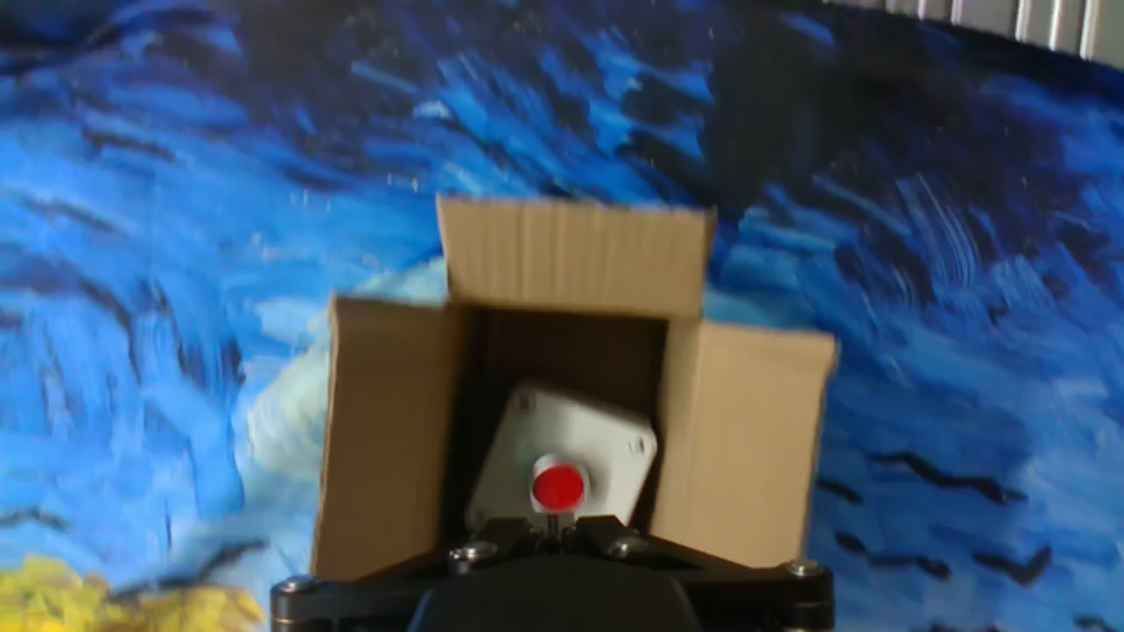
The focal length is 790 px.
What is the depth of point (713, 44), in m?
0.45
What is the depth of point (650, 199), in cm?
44.4
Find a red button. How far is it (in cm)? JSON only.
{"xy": [559, 483], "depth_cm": 35.6}
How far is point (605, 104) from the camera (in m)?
0.45
